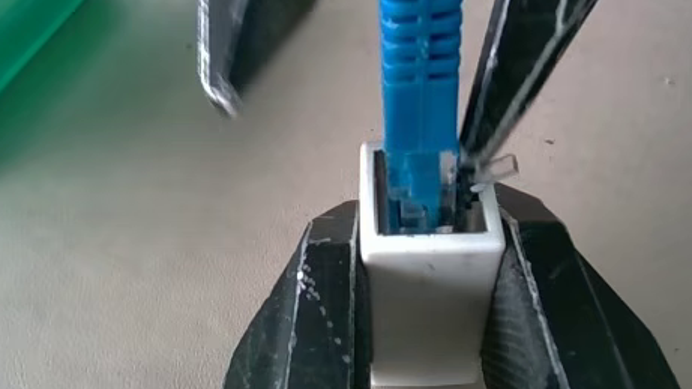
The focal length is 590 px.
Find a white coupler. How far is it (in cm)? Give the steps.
Pixel: (431, 304)
Opposite edges: (364, 263), (499, 263)
Size in pixels = 499 - 364 = 135 px
Real size ≈ 1.7 cm
Depth = focal length · real size / size in pixels = 590 · 1.7 / 135 = 7.4 cm
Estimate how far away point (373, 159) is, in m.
0.08
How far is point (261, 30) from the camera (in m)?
0.07
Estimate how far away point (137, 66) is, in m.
0.15
